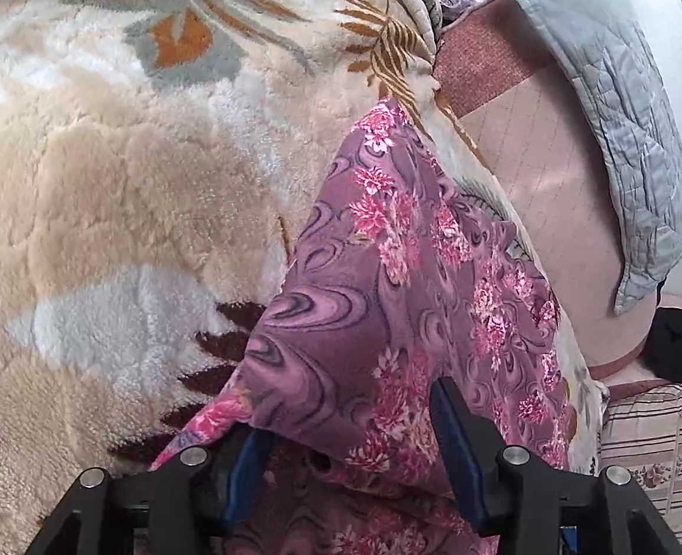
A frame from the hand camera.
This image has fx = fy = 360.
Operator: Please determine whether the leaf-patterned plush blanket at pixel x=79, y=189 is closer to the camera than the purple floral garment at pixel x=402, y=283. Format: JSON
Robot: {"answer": true}
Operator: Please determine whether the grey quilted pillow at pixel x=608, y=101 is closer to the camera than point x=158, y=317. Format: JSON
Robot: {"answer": false}
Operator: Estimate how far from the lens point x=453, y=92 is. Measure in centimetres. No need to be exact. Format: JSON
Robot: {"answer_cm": 40}
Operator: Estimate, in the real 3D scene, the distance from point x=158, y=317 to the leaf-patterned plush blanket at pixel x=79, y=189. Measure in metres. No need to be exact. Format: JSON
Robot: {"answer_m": 0.04}
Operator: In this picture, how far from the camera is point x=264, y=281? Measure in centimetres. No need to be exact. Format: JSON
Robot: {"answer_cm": 13}
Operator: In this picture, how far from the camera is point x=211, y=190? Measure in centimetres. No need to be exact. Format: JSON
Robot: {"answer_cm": 11}
